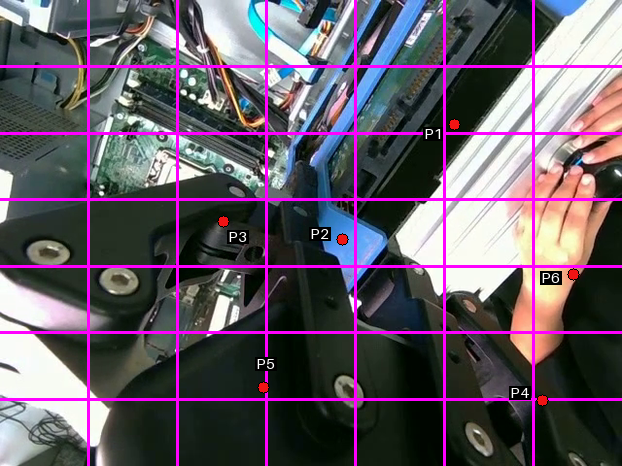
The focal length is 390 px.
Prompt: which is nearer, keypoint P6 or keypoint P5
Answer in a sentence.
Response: Keypoint P5 is closest.

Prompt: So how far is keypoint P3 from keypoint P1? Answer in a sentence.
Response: They're about 7.9 cm apart.

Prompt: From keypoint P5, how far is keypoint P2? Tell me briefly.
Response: Just about 7.2 cm.

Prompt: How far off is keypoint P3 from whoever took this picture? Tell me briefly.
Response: 10.2 cm from the camera.

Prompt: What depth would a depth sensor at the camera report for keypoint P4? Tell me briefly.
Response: Approximately 9.0 cm.

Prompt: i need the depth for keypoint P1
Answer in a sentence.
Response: That's 12.3 cm.

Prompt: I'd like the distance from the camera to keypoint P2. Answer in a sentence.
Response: The camera is 13.0 cm from keypoint P2.

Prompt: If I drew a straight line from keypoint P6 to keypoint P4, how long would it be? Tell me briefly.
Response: Around 44.1 cm, point to point.

